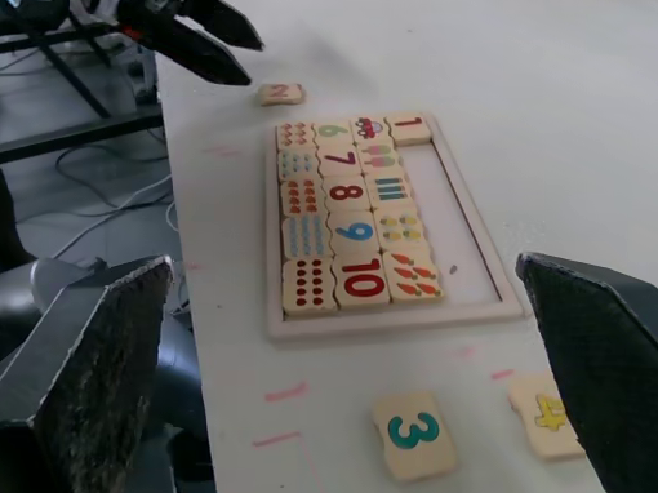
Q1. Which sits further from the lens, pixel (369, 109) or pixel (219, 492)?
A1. Farther: pixel (369, 109)

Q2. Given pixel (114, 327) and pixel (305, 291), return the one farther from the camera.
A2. pixel (305, 291)

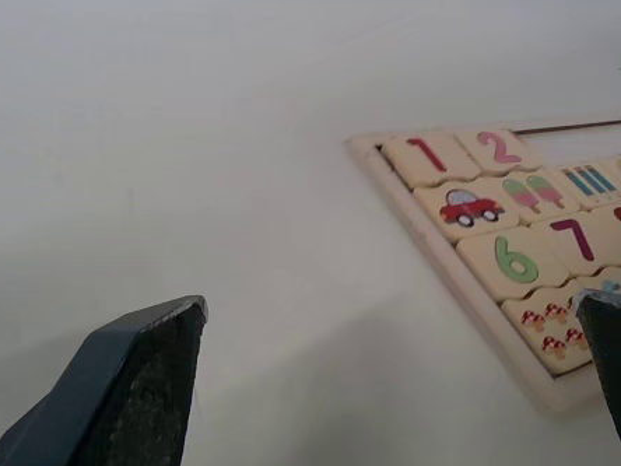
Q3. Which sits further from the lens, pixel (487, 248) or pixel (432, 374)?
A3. Farther: pixel (487, 248)

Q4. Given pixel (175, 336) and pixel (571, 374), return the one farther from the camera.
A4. pixel (571, 374)

